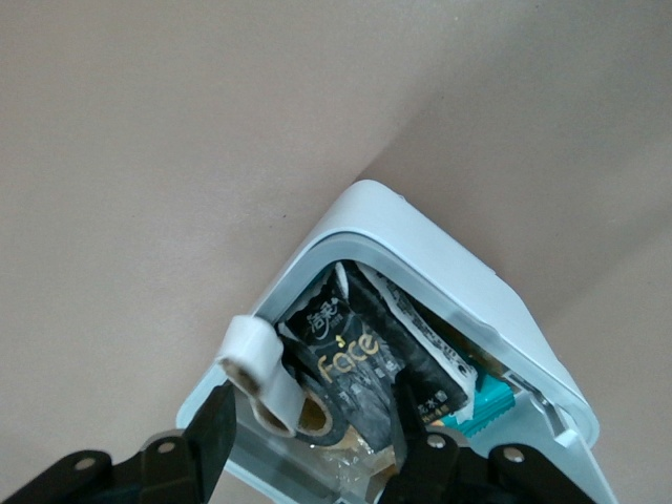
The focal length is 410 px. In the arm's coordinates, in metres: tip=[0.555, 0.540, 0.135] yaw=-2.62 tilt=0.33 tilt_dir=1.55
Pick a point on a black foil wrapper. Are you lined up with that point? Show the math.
Black foil wrapper: at (362, 362)
Going straight down, the gripper lands at: (317, 381)
Offset right in the picture ≈ 0.019 m
Offset up in the picture ≈ 0.013 m
Picture right, in the arm's axes = (cos(yaw), sin(yaw)) = (cos(-2.62), sin(-2.62)) = (-0.867, -0.498)
Picture up, in the arm's axes = (-sin(yaw), cos(yaw)) = (0.498, -0.867)
Move = offset right · picture right + offset up · picture up = 0.019 · (-0.867, -0.498) + 0.013 · (0.498, -0.867) = (-0.010, -0.021) m
Goal = tip + move = (0.555, 0.540) + (-0.010, -0.021) = (0.545, 0.519) m
Distance to move = √((-0.010)² + (-0.021)²) = 0.023 m
Lined up (within 0.02 m)? 0.023 ≥ 0.02, so no
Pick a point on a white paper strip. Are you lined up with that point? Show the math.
White paper strip: at (255, 362)
Going straight down, the gripper lands at: (317, 381)
Offset right in the picture ≈ -0.018 m
Offset up in the picture ≈ 0.025 m
Picture right, in the arm's axes = (cos(yaw), sin(yaw)) = (cos(-2.62), sin(-2.62)) = (-0.867, -0.498)
Picture up, in the arm's axes = (-sin(yaw), cos(yaw)) = (0.498, -0.867)
Move = offset right · picture right + offset up · picture up = -0.018 · (-0.867, -0.498) + 0.025 · (0.498, -0.867) = (0.028, -0.013) m
Goal = tip + move = (0.555, 0.540) + (0.028, -0.013) = (0.583, 0.527) m
Distance to move = √(0.028² + (-0.013)²) = 0.031 m
Lined up (within 0.02 m)? 0.031 ≥ 0.02, so no
